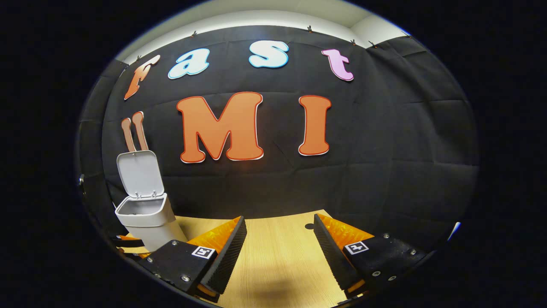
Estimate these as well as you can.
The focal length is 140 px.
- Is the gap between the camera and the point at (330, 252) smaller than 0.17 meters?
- yes
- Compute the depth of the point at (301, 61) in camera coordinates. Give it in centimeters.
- approximately 37.6 centimeters
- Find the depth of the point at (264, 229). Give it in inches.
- approximately 20.0 inches
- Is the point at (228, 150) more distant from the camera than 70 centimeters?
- no
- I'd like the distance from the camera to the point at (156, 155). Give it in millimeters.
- approximately 361 millimeters
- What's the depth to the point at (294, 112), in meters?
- approximately 0.413 meters
